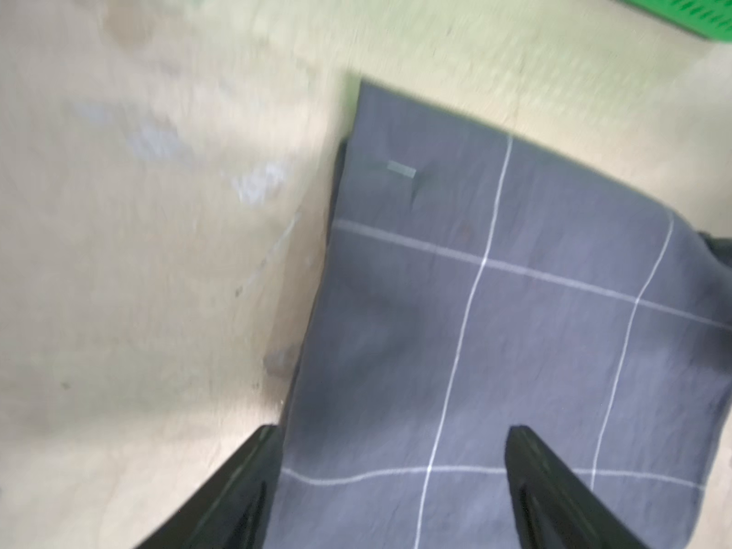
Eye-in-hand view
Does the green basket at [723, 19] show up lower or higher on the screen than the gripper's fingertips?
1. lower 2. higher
2
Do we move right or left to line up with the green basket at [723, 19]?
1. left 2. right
2
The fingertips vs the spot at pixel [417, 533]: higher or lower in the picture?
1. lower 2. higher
2
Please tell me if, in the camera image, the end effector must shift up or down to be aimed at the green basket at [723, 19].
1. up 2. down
1
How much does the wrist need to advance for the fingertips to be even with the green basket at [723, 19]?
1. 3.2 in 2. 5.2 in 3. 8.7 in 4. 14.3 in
2
